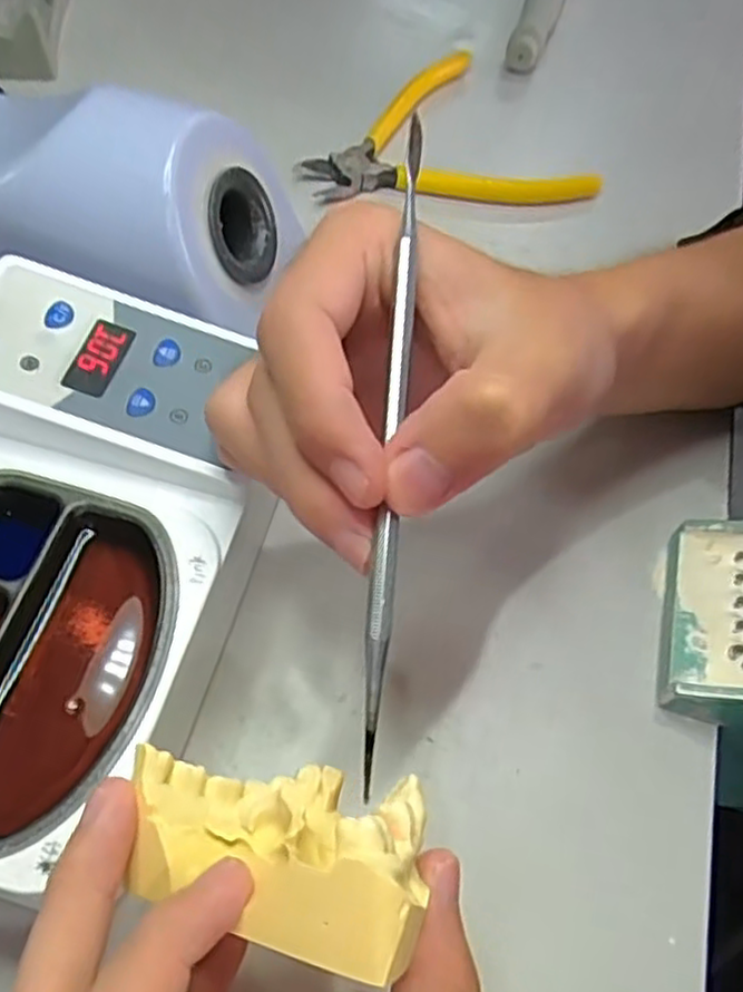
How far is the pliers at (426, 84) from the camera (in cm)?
42.4
